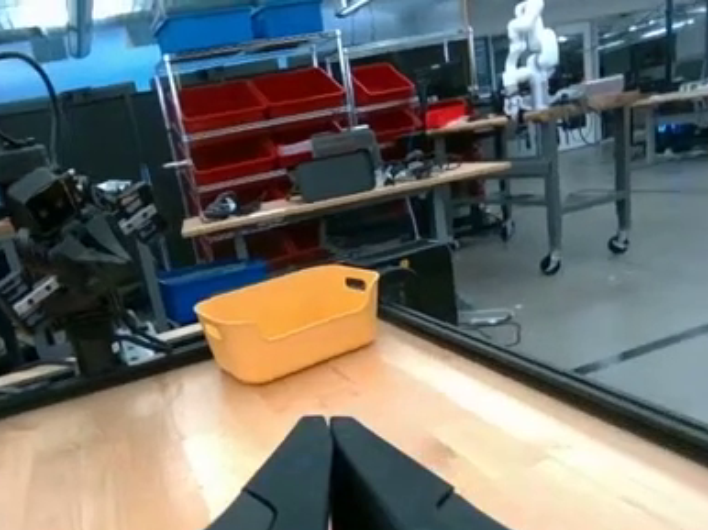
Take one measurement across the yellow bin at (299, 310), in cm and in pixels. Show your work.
Physical span ≈ 19.5 cm
Edges: (212, 348), (377, 298)
Span in the image = sqrt((377 - 212)^2 + (348 - 298)^2) = 172 px
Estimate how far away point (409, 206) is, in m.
3.350
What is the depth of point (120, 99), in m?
4.030
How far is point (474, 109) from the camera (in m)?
4.028
